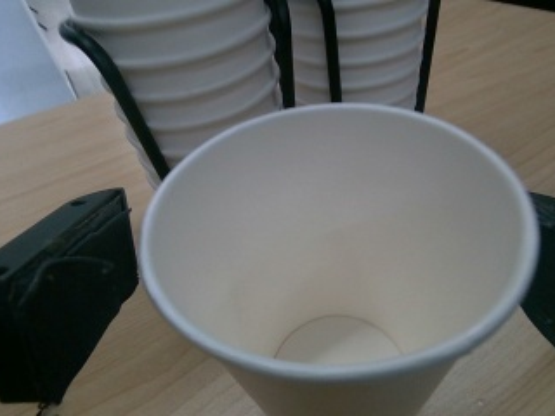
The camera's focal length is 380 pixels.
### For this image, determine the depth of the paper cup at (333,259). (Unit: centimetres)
About 13.9 cm

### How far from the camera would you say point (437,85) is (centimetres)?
About 34.7 cm

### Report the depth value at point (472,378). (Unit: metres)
About 0.156 m

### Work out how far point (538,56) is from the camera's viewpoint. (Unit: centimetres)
About 36.5 cm

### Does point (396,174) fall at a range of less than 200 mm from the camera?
Yes

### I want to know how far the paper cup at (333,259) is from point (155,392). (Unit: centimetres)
About 10.6 cm

